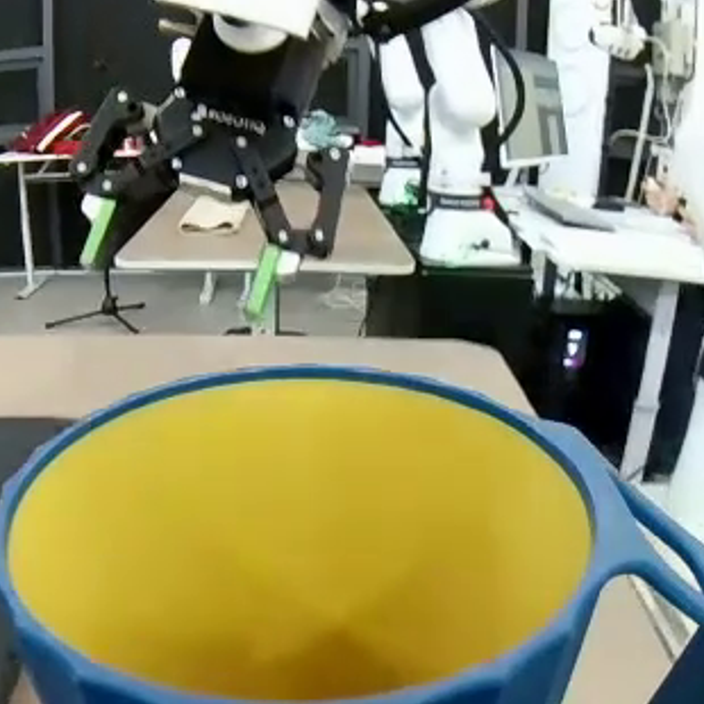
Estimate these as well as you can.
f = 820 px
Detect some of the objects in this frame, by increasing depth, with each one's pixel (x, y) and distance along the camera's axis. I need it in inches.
- beige cloth: [230, 221]; 74.6 in
- computer monitor: [539, 137]; 102.8 in
- red bag: [62, 132]; 150.4 in

